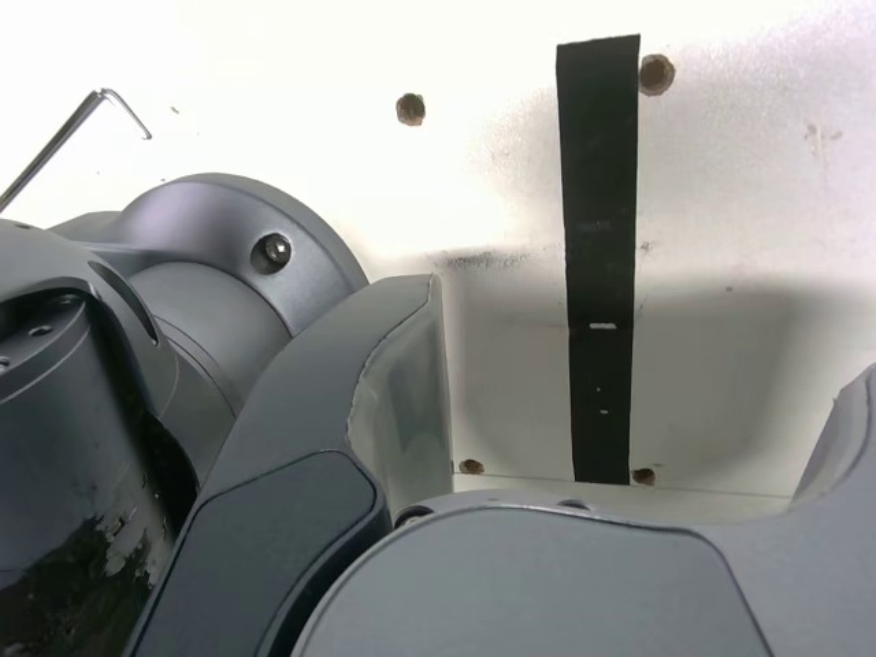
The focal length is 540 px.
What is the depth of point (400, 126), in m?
0.154
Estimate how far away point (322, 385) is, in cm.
8.6
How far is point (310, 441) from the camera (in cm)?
7.7
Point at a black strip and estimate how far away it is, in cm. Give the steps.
Location: (598, 259)
Edge pixels: (565, 258), (634, 259)
Apparent size = √((634 − 565)² + (259 − 258)²) = 69 px
True size ≈ 2.0 cm
Distance = focal length × true size / apparent size = 540 × 2.0 / 69 = 15.7 cm
